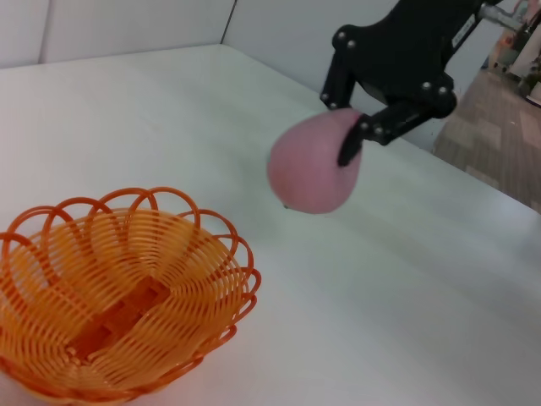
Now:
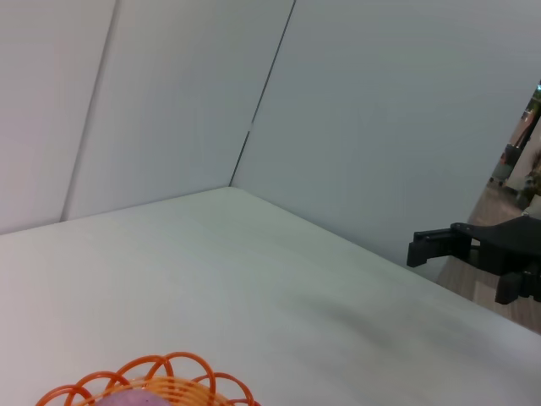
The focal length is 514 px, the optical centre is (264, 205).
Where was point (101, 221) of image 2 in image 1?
[82, 67]
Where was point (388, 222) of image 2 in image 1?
hidden
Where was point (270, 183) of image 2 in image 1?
[264, 43]
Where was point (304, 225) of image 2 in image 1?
[299, 89]
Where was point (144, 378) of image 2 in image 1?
[128, 209]
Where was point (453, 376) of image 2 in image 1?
[435, 234]
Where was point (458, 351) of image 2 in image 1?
[443, 213]
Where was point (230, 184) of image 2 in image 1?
[221, 42]
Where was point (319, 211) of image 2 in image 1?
[314, 76]
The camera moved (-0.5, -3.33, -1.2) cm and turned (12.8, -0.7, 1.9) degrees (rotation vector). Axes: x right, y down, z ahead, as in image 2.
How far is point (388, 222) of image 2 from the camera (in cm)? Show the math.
In image 1: hidden, so can't triangulate
Depth: about 84.8 cm
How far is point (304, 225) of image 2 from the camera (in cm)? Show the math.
In image 1: (299, 89)
Lens distortion: small
Without the rotation = (299, 89) rotated by (-12.8, 0.7, -1.9) degrees = (302, 205)
Shift in y = 205 - 225 = -20 px
Pixels from centre = 205 - 205 = 0 px
Depth = (focal length * move down - pixels from centre * move ahead) / shift = (514 * (-3.33) - 0 * (-1.2)) / (-20) = (-1711.62 - 0) / (-20) = -1711.62 / (-20) = 85.6 cm
